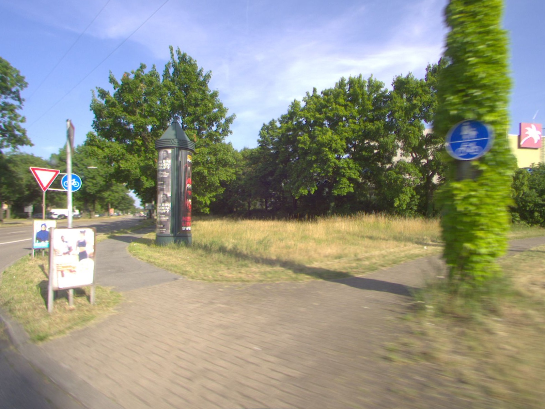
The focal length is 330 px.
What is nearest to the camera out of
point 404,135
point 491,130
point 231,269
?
point 491,130

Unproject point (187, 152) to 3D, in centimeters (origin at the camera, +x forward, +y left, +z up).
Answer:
(1413, 364, 211)

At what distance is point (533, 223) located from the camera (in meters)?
27.4

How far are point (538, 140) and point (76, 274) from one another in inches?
2894

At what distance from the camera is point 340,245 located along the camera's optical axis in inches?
499

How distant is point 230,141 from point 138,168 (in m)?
6.73

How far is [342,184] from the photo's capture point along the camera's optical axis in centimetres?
2891

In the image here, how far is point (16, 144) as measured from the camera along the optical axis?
2847 cm

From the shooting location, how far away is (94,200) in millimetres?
69717

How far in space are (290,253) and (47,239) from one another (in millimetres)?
7026

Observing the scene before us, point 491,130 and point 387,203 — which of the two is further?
point 387,203

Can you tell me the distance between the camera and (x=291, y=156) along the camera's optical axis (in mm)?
35997

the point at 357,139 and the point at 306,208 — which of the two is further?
the point at 306,208

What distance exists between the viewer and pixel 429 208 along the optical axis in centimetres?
2844

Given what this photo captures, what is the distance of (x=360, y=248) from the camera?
38.7 ft

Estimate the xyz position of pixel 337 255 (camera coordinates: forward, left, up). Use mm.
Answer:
(10038, -1932, -1473)

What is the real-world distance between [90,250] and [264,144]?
36375mm

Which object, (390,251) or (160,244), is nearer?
(390,251)

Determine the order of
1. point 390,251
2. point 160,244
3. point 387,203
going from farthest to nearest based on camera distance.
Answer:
1. point 387,203
2. point 160,244
3. point 390,251

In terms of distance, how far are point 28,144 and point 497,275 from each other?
3483 centimetres

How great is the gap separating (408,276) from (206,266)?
16.4 ft

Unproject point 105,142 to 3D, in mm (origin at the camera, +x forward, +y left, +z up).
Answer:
(20156, 10251, 3635)

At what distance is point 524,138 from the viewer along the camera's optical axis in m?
58.8
